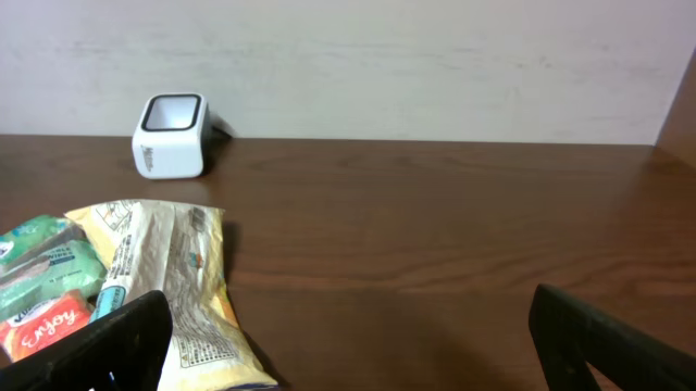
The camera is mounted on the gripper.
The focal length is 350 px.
How far to go forward till I'm level with the packet at (163, 242)? Tell me briefly. Approx. 156 mm.
How far should you strafe to line up with the packet at (163, 242)? Tell me briefly. Roughly 139 mm left.
